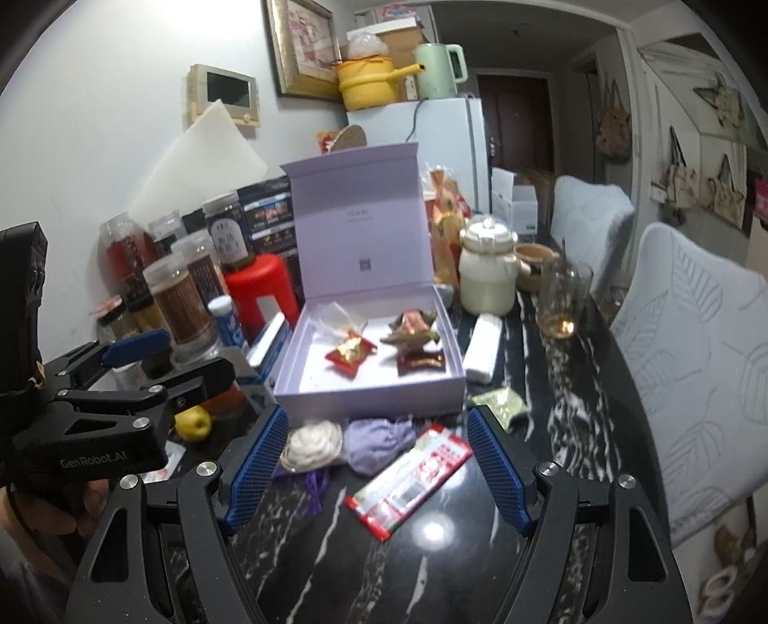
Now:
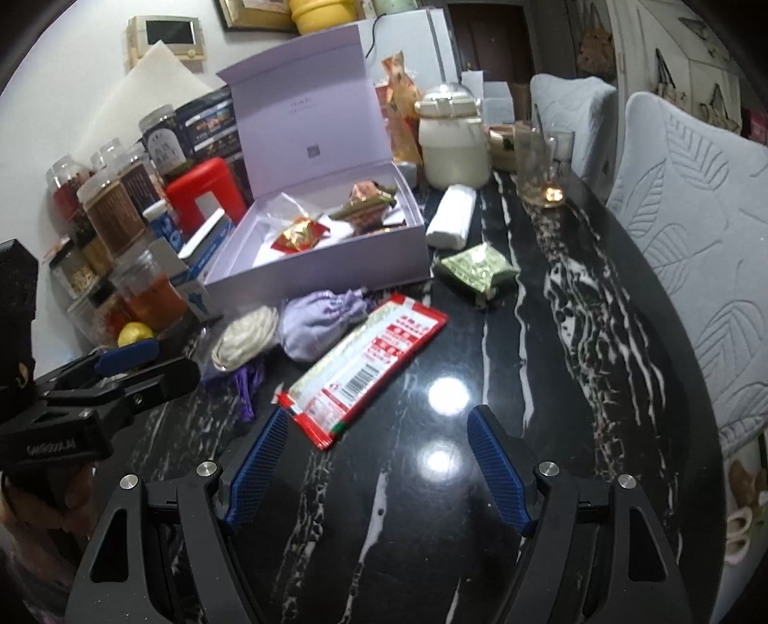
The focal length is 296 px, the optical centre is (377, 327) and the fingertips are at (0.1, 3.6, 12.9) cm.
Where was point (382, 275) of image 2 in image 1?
[426, 407]
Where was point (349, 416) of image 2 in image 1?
[402, 518]
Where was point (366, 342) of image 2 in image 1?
[415, 465]
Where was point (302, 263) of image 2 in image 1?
[365, 394]
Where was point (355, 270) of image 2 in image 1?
[405, 403]
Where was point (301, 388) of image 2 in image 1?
[364, 495]
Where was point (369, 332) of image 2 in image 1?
[417, 457]
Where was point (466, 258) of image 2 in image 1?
[492, 400]
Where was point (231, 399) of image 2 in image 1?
[299, 494]
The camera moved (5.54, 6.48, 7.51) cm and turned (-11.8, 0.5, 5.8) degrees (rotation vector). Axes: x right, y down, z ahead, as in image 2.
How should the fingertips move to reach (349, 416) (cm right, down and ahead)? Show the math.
In image 1: (402, 518)
Lens distortion: too large to triangulate
Estimated depth ~ 18.8 cm
Right of the camera ~ -1.8 cm
Down from the camera ~ 5.9 cm
Offset = (right, down, depth) - fingertips = (-1.8, 5.9, 18.8) - (0.1, 3.6, 12.9) = (-1.9, 2.3, 5.9) cm
Would closing now pinch that exact spot? no
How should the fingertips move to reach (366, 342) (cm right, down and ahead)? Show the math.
In image 1: (415, 465)
Lens distortion: too large to triangulate
Estimated depth ~ 22.4 cm
Right of the camera = (x - centre x) * depth / focal length = (366 - 377) * 22.4 / 296 = -0.8 cm
Down from the camera = (y - centre y) * depth / focal length = (342 - 327) * 22.4 / 296 = 1.1 cm
Offset = (right, down, depth) - fingertips = (-0.8, 1.1, 22.4) - (0.1, 3.6, 12.9) = (-0.9, -2.5, 9.5) cm
Would closing now pinch that exact spot? no
